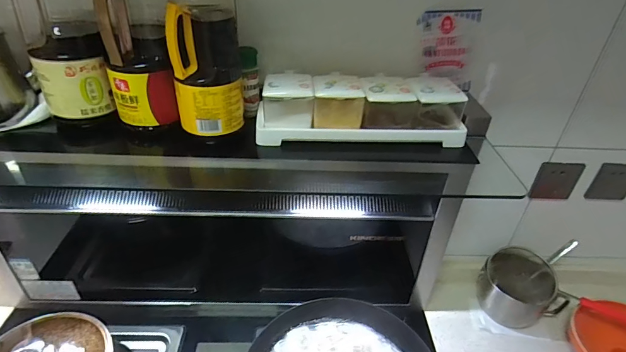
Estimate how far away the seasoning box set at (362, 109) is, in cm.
56.3
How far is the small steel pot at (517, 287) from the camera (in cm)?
82.7
